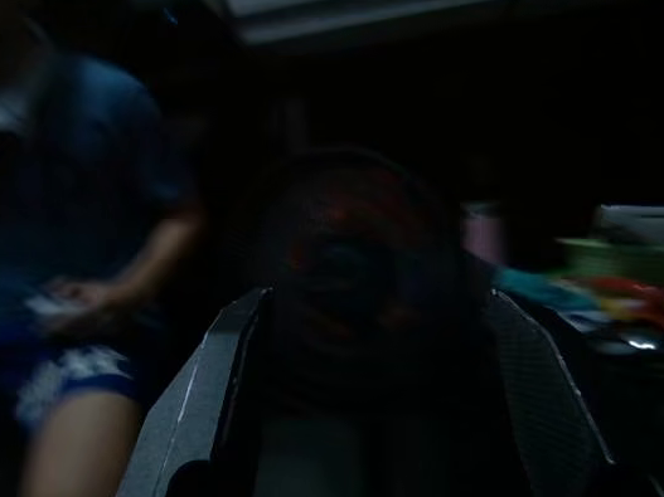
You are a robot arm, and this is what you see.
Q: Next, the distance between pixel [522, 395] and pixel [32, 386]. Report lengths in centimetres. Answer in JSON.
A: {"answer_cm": 85.8}
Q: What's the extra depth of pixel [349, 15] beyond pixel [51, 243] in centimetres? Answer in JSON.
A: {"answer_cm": 23.4}
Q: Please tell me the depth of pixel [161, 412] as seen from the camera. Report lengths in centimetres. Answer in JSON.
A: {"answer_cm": 7.9}
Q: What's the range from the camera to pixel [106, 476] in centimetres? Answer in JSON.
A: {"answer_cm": 61.7}
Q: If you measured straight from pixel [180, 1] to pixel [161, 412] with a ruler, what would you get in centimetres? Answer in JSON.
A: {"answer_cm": 106.4}
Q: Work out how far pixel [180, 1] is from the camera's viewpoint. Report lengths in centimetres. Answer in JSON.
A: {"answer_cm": 97.6}
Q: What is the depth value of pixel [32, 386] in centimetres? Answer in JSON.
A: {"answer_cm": 77.9}
